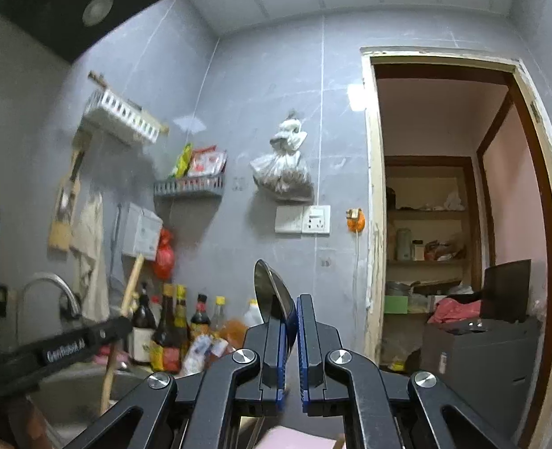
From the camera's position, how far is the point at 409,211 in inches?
76.26

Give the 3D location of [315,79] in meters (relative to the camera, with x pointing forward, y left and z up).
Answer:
(0.971, -0.150, 0.575)

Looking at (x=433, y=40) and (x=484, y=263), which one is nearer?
(x=433, y=40)

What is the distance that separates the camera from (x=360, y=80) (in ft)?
2.965

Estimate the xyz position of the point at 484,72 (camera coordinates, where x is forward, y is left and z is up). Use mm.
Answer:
(801, -901, 677)

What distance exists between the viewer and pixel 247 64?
1132mm

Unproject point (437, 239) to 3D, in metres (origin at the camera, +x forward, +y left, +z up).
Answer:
(1.870, -1.257, -0.110)

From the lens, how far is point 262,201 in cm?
91.0

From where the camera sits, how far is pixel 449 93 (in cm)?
145.9

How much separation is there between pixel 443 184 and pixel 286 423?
2055mm

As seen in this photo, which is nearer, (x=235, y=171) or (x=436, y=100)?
(x=235, y=171)

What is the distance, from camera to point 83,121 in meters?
0.636

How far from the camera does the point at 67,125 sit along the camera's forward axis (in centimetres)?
58.4

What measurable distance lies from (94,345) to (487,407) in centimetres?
139.9

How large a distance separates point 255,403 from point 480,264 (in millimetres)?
2117

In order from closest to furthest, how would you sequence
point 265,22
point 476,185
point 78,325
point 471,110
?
point 78,325, point 265,22, point 471,110, point 476,185

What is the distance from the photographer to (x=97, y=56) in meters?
0.633

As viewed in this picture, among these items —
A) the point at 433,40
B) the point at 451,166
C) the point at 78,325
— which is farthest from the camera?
the point at 451,166

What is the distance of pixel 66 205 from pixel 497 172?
220.3 centimetres

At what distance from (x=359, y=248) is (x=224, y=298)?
444mm

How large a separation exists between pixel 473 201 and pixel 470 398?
1.477 metres

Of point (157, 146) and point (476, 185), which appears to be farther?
point (476, 185)

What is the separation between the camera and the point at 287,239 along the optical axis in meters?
0.847
